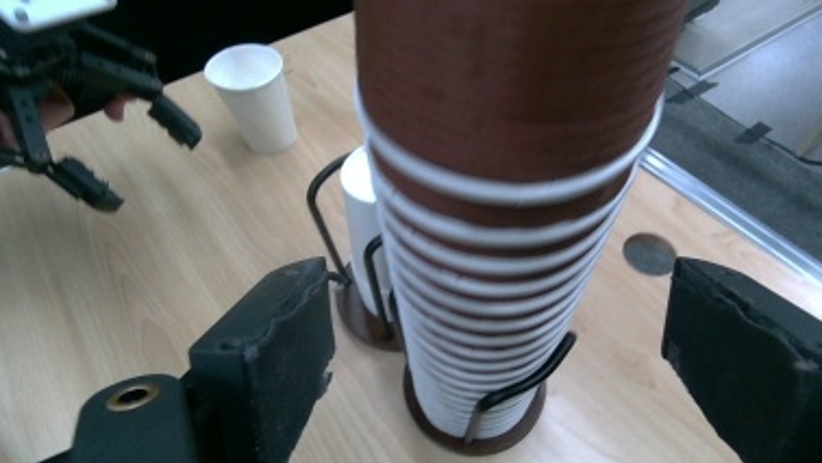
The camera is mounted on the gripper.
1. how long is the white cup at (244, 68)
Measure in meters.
roughly 0.107 meters
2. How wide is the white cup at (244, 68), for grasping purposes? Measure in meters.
roughly 0.058 meters
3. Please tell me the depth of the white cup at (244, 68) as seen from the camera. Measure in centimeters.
roughly 48.7 centimeters
